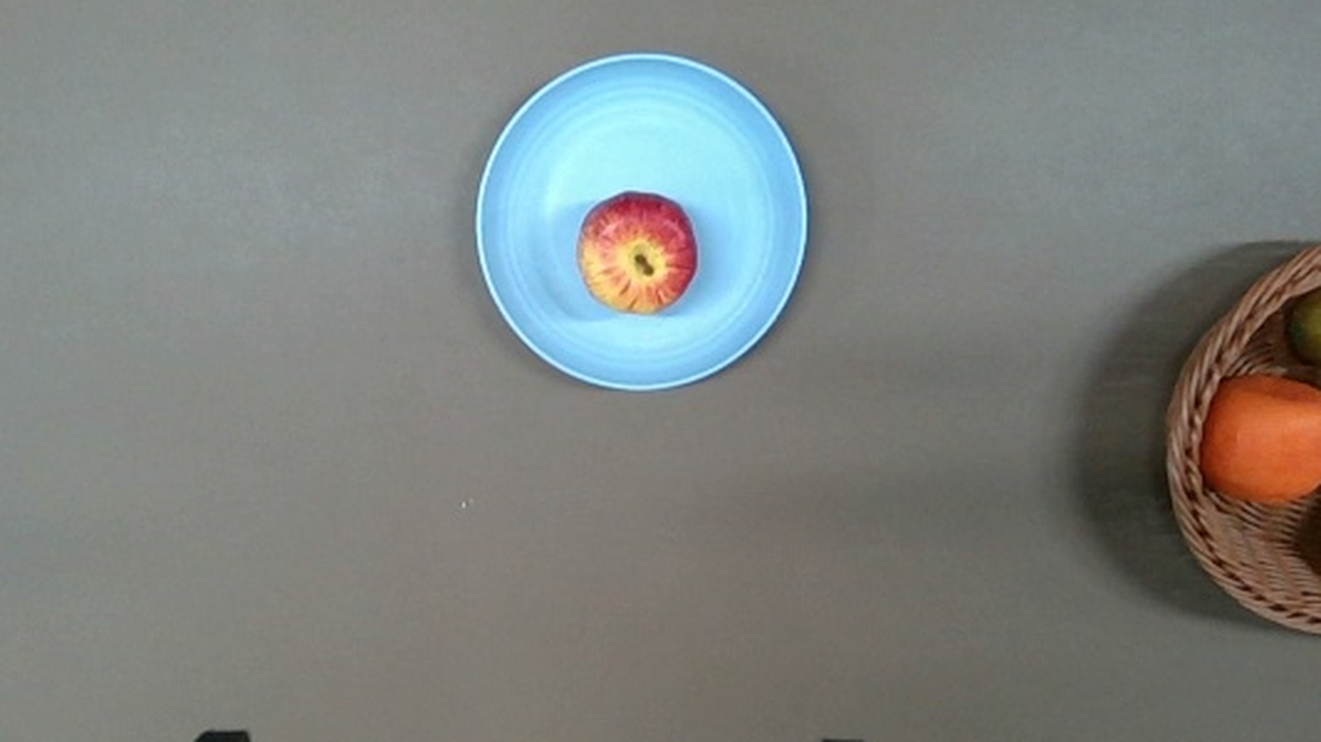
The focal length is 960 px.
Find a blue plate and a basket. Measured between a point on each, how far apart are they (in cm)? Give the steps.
Blue plate: at (540, 300), depth ≈ 60.3 cm
Basket: at (1208, 547), depth ≈ 56.9 cm
Difference in the image plane ≈ 42.9 cm
Depth difference = 60.3 − 56.9 = 3.4 cm
Straight-line distance = √(difference in the image plane² + depth difference²) = √(42.9² + 3.4²) = 43.0 cm
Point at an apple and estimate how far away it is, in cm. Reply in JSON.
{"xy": [639, 253], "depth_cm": 53.9}
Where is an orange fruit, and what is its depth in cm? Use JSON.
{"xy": [1272, 439], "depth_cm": 53.4}
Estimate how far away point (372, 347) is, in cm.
61.9
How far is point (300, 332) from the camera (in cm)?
61.8
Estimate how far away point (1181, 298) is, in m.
0.601
